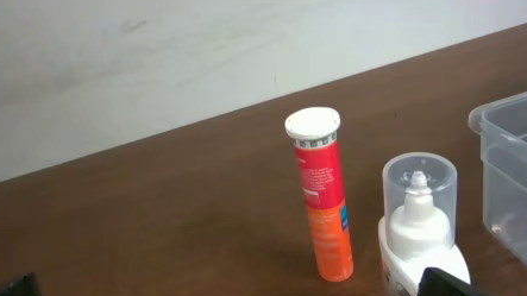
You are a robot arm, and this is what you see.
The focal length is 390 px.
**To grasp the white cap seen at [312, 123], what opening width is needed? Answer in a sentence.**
The width across the white cap seen at [312, 123] works out to 34mm.

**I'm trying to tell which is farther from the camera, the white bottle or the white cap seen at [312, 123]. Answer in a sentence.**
In terms of distance to the camera, between the white bottle and the white cap seen at [312, 123] the larger belongs to the white cap.

